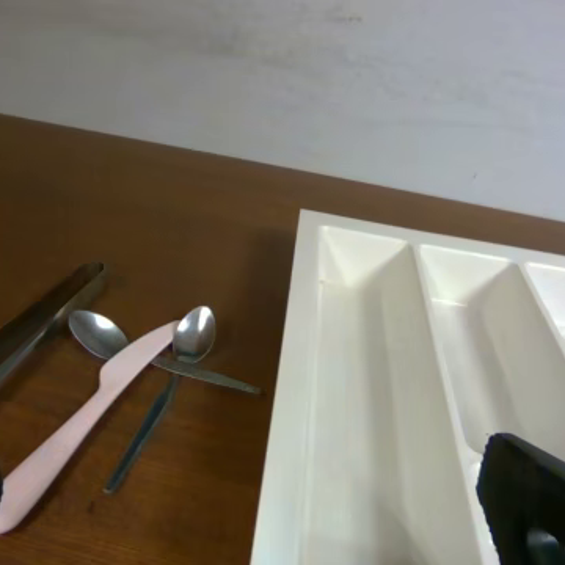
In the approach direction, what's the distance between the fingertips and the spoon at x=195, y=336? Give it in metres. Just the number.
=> 0.211
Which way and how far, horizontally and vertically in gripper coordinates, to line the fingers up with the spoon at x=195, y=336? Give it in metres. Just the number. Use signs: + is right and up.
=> -0.031, -0.104
